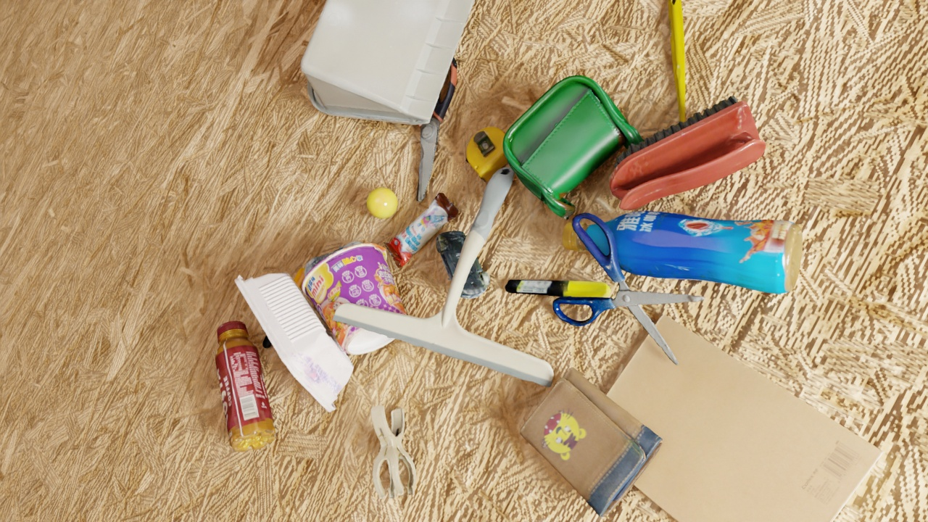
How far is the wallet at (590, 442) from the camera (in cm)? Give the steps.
Opposite edges: (538, 404), (634, 481)
Real size across the view ≈ 11.6 cm
Size in pixels = √((634 − 538)² + (481 − 404)²) = 123 px
Focal length ≈ 670 px
Distance = focal length × real size ÷ size in pixels = 670 × 11.6 ÷ 123 = 63.2 cm
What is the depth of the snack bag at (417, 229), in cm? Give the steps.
Opposite edges: (392, 257), (450, 202)
Real size across the view ≈ 9.9 cm
Size in pixels = √((450 − 392)² + (257 − 202)²) = 80 px
Distance = focal length × real size ÷ size in pixels = 670 × 9.9 ÷ 80 = 82.9 cm
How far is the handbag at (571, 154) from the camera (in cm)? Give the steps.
Opposite edges: (523, 184), (610, 98)
Real size across the view ≈ 13.5 cm
Size in pixels = √((610 − 523)² + (184 − 98)²) = 122 px
Distance = focal length × real size ÷ size in pixels = 670 × 13.5 ÷ 122 = 74.1 cm
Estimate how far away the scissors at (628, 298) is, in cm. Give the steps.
Opposite edges: (554, 310), (676, 358)
Real size across the view ≈ 12.6 cm
Size in pixels = √((676 − 554)² + (358 − 310)²) = 131 px
Distance = focal length × real size ÷ size in pixels = 670 × 12.6 ÷ 131 = 64.4 cm
